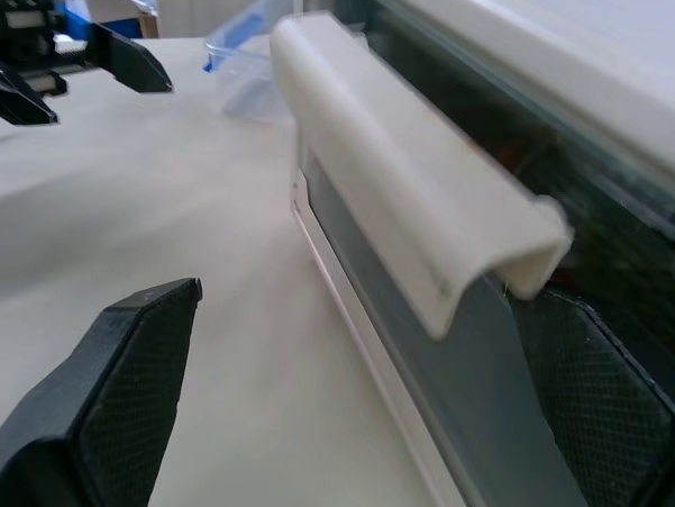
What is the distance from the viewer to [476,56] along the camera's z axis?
0.101 metres

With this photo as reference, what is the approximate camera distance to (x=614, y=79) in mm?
74

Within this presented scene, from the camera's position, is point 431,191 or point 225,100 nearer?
point 431,191

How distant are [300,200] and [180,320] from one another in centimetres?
17.1

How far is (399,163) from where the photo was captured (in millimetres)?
91

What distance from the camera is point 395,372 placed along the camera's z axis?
183 mm

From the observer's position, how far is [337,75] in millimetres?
116

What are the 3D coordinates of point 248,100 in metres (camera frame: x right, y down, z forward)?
(-0.087, -0.150, 0.434)

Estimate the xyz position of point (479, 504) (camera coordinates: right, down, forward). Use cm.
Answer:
(4.6, 8.1, 14.2)

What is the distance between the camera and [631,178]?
0.075 m

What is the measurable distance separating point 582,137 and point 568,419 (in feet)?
0.165

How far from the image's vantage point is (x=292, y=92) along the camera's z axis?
5.29 inches

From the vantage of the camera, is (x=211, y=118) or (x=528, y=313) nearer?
(x=528, y=313)

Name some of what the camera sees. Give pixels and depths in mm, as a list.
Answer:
- handle (410, 208): 85 mm

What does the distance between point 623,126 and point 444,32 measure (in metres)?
0.054

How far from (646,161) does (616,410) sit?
40mm

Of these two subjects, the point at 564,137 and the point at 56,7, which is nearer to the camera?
the point at 564,137

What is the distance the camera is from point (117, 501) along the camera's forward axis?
0.206 ft
